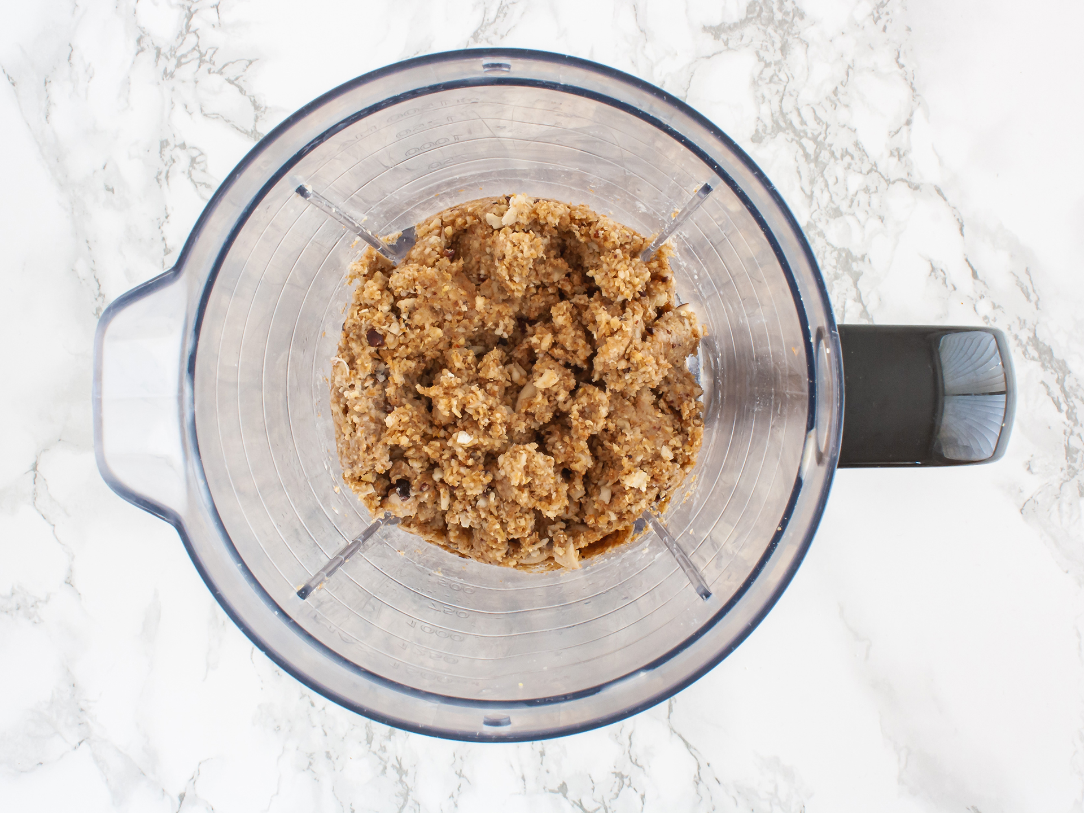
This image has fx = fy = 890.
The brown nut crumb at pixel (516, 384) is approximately 10 centimetres in width.
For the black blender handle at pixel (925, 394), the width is 3 centimetres.
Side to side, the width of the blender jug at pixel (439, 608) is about 18 centimetres.
